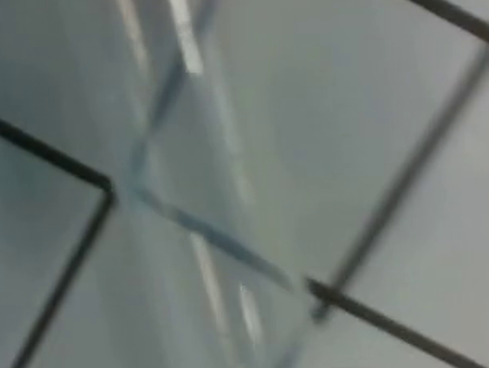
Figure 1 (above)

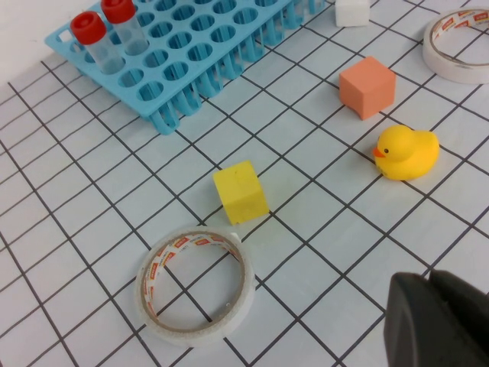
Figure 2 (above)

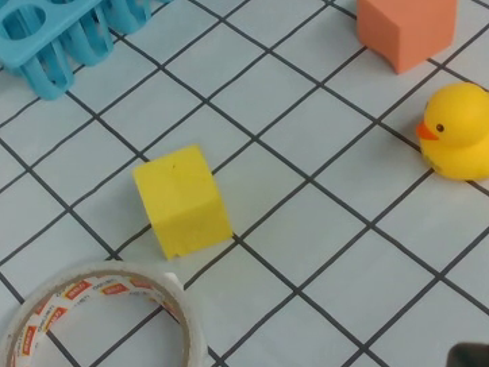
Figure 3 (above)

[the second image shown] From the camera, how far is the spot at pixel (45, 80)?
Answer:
Roughly 57 cm.
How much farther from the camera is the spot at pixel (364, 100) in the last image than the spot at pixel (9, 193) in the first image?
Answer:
26 cm.
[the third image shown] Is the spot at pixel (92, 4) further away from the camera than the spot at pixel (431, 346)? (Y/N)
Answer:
Y.
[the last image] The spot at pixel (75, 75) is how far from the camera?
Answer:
Roughly 48 cm.
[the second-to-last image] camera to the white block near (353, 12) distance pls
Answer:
Roughly 51 cm.
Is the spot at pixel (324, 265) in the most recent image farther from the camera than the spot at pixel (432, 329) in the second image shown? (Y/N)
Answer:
Y.
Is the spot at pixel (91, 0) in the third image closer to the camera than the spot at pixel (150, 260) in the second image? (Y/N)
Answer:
N.
